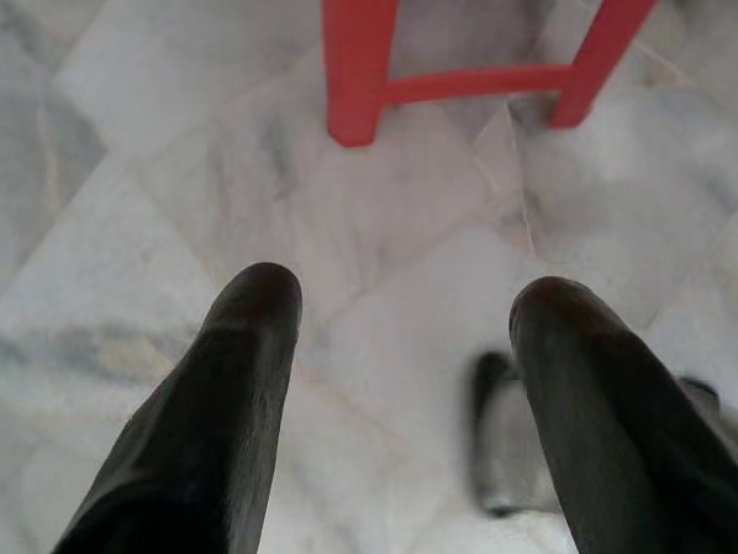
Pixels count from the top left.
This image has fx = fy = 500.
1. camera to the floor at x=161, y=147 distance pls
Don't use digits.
Sixty-seven centimetres
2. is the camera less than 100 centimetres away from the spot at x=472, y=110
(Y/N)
Y
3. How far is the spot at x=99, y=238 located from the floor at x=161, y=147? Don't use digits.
Fifteen centimetres
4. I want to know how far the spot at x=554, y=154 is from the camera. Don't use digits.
Sixty-five centimetres
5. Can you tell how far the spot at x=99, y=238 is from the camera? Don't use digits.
Sixty-six centimetres
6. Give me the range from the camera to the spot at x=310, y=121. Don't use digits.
Sixty-six centimetres
